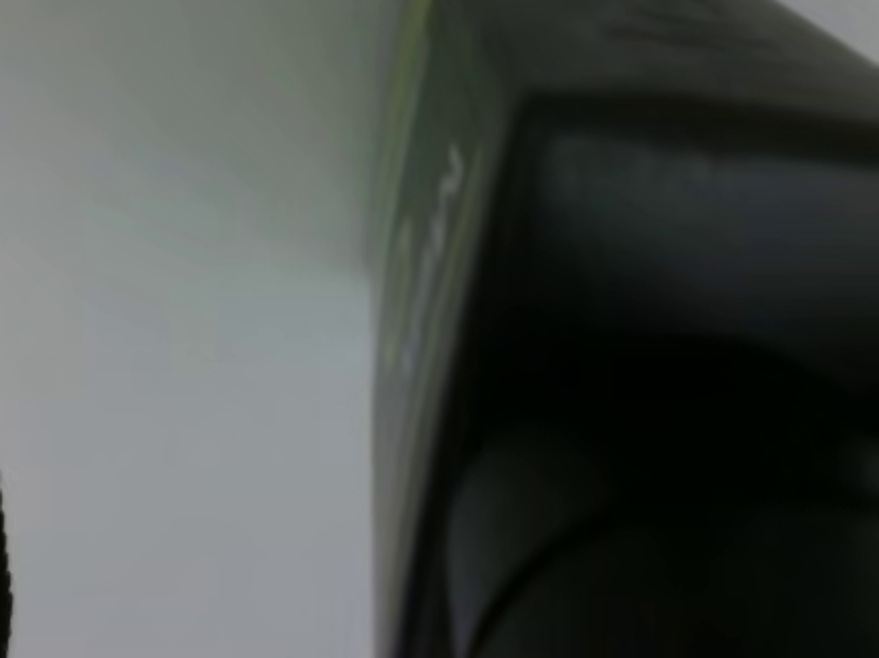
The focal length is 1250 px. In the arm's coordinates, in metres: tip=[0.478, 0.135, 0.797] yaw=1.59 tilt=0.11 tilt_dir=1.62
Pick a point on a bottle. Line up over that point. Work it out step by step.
Bottle: pixel (681, 251)
Where the gripper would land: (326, 188)
Gap right in the picture ~ 0.017 m
Gap up in the picture ~ 0.036 m, after correcting for the viewing angle (in raw pixels, the point is below the landing spot)
Picture right, in the arm's axes = (cos(yaw), sin(yaw)) = (cos(1.59), sin(1.59)) = (-0.019, 1.000)
Picture up, in the arm's axes = (-sin(yaw), cos(yaw)) = (-1.000, -0.019)
Move = gap right * picture right + gap up * picture up = 0.017 * (-0.019, 1.000) + 0.036 * (-1.000, -0.019) = (-0.036, 0.016) m
New position = tip + move = (0.478, 0.135) + (-0.036, 0.016) = (0.442, 0.151) m
Length of the move = sqrt((-0.036)**2 + 0.016**2) = 0.039 m
Lined up before the move (within 0.02 m)? 0.039 >= 0.02, so no
